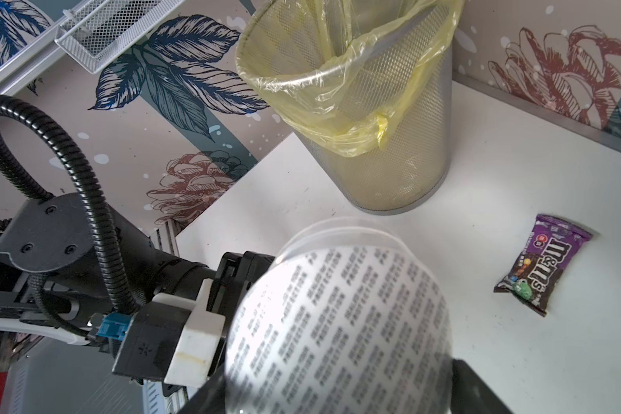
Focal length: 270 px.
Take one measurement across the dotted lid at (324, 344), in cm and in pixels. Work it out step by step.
Real size ≈ 7.0 cm
Opposite edges: (227, 344), (450, 344)
Size in pixels = 450 - 227 = 223 px
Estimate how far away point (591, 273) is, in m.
0.328
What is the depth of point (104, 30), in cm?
43.5
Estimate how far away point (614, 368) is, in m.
0.283
